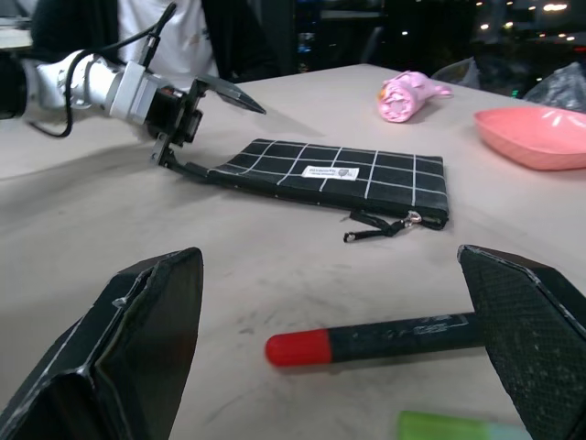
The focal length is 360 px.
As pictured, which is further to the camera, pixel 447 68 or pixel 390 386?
pixel 447 68

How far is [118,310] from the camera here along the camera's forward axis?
6.4cm

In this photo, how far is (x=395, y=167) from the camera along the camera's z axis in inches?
14.25

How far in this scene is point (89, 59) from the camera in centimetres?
33.9

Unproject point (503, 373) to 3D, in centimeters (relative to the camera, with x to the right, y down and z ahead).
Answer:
(4.8, 3.4, 8.1)

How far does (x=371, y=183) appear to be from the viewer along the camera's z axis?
1.092 ft

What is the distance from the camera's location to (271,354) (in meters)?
0.19

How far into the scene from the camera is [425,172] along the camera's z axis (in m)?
0.35

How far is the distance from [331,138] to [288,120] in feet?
0.30

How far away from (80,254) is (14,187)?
0.561 ft

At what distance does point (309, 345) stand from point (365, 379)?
34 mm

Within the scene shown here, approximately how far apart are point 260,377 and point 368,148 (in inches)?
12.69

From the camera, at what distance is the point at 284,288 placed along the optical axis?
24.2cm

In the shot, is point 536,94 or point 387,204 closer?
point 387,204

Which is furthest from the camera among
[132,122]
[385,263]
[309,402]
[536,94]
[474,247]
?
[536,94]

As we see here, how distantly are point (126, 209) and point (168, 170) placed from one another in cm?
8.3

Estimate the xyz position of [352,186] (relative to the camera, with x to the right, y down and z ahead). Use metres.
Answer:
(0.057, -0.032, 0.328)

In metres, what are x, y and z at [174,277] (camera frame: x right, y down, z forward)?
(-0.025, 0.012, 0.078)

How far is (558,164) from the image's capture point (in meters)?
0.36

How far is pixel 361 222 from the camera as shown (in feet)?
1.01

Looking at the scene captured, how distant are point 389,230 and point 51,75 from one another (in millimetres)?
344

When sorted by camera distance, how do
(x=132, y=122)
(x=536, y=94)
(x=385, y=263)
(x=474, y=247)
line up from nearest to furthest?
(x=474, y=247) → (x=385, y=263) → (x=132, y=122) → (x=536, y=94)

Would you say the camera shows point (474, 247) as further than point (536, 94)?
No
